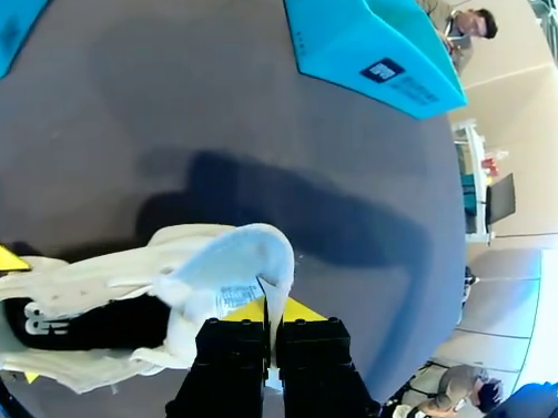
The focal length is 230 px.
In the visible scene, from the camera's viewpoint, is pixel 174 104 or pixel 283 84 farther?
pixel 283 84

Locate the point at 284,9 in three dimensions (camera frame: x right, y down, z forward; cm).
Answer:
(1.2, -34.0, 28.9)

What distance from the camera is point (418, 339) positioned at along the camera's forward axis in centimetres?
41.3

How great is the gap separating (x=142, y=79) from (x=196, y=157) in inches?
4.33

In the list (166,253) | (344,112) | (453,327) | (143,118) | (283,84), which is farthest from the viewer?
(453,327)

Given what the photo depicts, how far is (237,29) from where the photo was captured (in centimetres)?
24.4

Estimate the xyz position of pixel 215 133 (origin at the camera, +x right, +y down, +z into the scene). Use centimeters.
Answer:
(-6.4, -7.7, 22.5)

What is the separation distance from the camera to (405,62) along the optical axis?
0.246 meters

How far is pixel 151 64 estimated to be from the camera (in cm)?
19.0

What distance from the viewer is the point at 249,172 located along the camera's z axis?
240mm

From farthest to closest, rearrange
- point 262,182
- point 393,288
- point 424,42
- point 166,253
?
point 424,42 → point 393,288 → point 262,182 → point 166,253

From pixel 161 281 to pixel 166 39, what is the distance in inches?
10.28

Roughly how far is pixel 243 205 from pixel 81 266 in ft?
0.532

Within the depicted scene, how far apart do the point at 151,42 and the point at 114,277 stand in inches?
9.83

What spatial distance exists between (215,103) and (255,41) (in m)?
0.123

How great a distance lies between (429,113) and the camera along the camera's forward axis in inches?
16.48

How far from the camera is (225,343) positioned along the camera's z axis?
0.244 feet

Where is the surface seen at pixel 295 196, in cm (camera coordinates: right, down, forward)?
(1.9, -1.4, 26.7)

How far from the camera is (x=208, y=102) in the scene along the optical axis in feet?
0.727

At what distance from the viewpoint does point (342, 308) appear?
292 millimetres

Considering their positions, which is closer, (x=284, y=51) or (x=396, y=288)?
(x=284, y=51)

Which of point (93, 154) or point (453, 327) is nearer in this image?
point (93, 154)

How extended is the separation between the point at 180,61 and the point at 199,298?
241 millimetres
